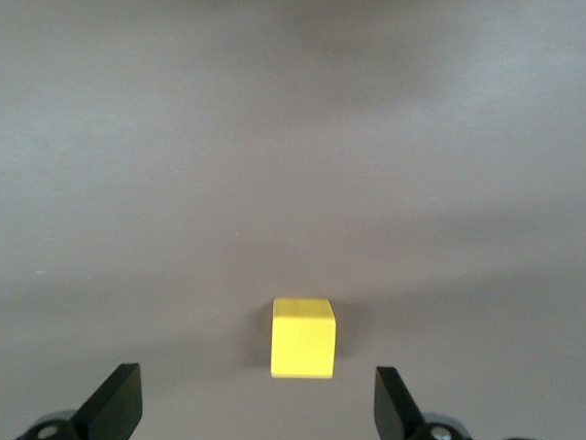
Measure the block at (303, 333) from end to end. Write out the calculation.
Physical span ≈ 6.6 cm
Edge pixels: (302, 377), (304, 298)
Span in pixels = √((304 − 302)² + (377 − 298)²) = 79 px
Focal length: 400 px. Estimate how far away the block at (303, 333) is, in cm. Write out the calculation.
Distance = focal length × physical span / span in pixels = 400 × 6.6 / 79 = 33.4 cm
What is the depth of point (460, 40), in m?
0.322
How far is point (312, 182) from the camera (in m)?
0.338
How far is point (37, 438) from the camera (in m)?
0.103
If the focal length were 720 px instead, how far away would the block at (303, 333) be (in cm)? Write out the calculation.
Distance = focal length × physical span / span in pixels = 720 × 6.6 / 79 = 60.2 cm
